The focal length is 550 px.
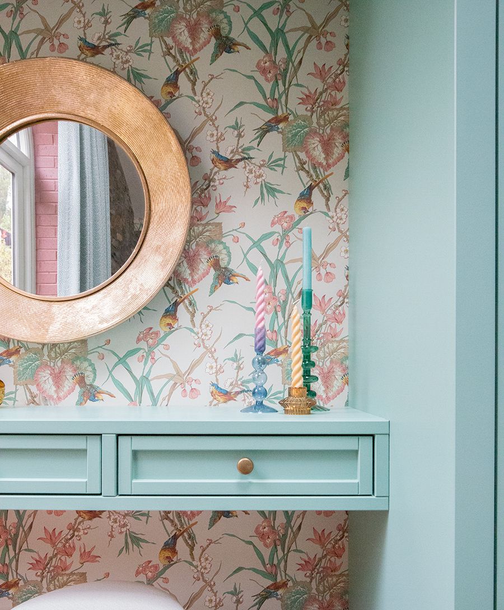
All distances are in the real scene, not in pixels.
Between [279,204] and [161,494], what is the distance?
0.91 metres

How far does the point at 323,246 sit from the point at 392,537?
2.79ft

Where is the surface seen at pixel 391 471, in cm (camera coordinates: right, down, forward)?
(32, 38, 125)

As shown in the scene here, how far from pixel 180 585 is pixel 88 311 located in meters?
0.88

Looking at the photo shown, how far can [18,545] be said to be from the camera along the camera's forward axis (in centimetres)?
169

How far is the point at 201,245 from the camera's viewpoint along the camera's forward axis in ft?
5.57

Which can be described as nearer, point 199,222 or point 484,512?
point 484,512

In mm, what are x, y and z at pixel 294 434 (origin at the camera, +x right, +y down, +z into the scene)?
(99, 301, 1282)

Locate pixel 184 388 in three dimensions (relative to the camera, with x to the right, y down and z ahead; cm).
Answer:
(-21, 25, 168)

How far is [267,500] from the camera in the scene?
127 centimetres

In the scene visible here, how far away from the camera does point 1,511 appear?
5.51 ft

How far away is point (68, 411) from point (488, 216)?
1.16 m

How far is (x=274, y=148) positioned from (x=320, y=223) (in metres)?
0.27

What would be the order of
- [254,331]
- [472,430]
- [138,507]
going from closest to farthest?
[472,430] < [138,507] < [254,331]

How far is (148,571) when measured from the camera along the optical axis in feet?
5.52

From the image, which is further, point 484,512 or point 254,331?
point 254,331

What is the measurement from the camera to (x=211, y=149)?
1.70 m

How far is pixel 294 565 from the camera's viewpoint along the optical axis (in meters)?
1.70

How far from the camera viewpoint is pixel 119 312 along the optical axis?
5.33ft

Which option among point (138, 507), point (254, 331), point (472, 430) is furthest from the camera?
point (254, 331)

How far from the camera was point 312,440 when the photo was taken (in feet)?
4.21

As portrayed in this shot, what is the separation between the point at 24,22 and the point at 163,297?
942mm
